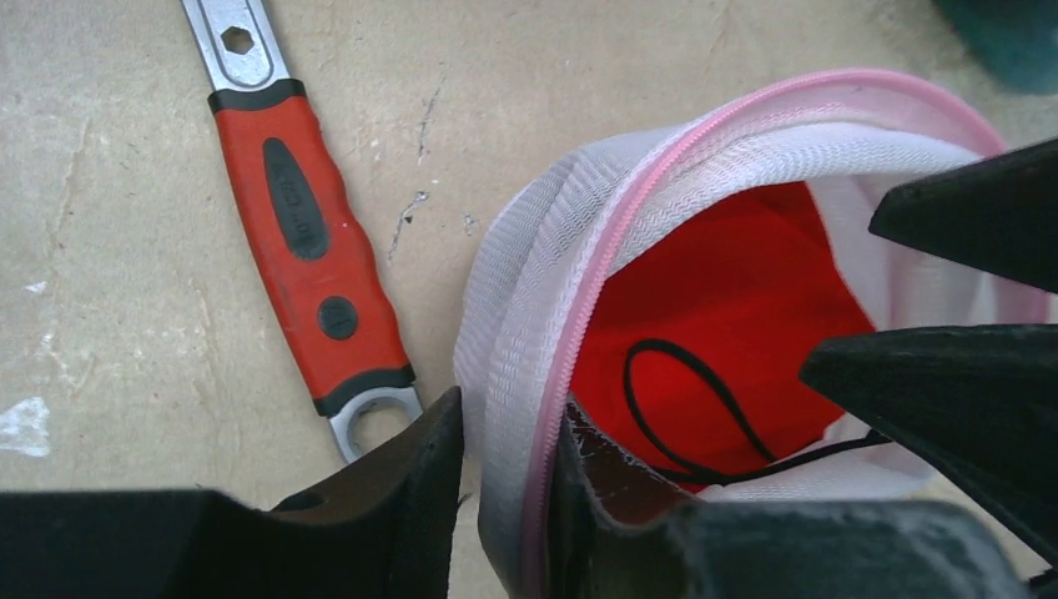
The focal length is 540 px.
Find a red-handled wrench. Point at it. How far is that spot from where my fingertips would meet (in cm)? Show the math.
Where the fingertips would meet: at (508, 395), depth ≈ 14.8 cm
Red-handled wrench: at (306, 237), depth ≈ 17.0 cm
Ahead = object depth − fingertip depth = 17.0 − 14.8 = 2.2 cm
Right of the fingertips ≈ -6.6 cm
Down from the fingertips ≈ -4.6 cm
Straight-line distance = √(ahead² + right² + down²) = √(2.2² + (-6.6)² + (-4.6)²) = 8.3 cm
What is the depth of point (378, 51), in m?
0.196
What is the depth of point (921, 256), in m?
0.167
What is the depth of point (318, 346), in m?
0.171
